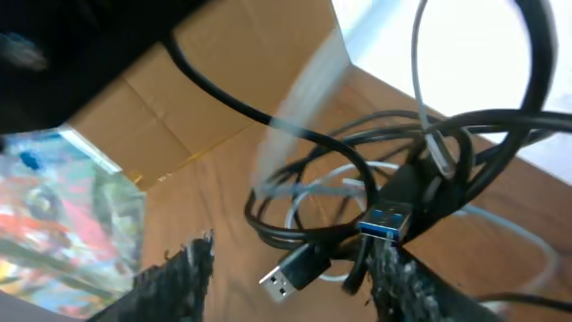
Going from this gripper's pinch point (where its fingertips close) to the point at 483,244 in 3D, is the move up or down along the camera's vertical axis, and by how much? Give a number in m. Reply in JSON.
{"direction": "down", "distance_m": 0.094}

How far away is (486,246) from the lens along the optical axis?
43.2 centimetres

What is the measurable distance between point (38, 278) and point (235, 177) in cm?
85.2

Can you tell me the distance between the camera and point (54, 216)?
36.83 inches

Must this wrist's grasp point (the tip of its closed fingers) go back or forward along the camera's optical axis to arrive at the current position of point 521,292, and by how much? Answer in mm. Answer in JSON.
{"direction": "forward", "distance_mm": 284}

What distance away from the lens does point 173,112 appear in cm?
87.6

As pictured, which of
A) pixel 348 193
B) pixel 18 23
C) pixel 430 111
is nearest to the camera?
pixel 18 23

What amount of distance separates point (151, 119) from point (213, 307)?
57.2 centimetres

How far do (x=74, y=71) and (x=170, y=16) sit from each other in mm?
26

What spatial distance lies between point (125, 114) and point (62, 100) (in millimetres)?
870

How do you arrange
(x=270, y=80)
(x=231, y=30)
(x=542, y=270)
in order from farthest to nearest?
(x=270, y=80) → (x=231, y=30) → (x=542, y=270)

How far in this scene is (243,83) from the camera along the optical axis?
2.935 ft

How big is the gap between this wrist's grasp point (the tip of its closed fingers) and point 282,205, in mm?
569

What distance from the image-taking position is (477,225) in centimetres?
45.6

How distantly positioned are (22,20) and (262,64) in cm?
85.5

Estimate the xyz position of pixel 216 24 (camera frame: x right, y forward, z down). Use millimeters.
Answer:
(-180, 780, -364)

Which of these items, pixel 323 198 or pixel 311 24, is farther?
pixel 311 24

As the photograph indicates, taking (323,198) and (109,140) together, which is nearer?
(323,198)

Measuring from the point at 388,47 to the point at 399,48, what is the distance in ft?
0.17

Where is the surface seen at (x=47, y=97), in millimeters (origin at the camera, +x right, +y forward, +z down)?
(-57, 70, -15)

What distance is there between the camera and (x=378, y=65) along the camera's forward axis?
796 mm

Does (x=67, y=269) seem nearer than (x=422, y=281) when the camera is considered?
No

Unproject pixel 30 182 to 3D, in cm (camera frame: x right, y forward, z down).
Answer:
(-75.1, 85.3, 6.7)

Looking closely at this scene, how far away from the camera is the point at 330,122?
796 mm

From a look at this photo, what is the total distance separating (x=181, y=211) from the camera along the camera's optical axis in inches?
31.54

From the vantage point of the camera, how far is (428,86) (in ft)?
2.09

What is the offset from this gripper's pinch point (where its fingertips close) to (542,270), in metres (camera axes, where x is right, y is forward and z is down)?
(0.347, 0.289, 0.114)
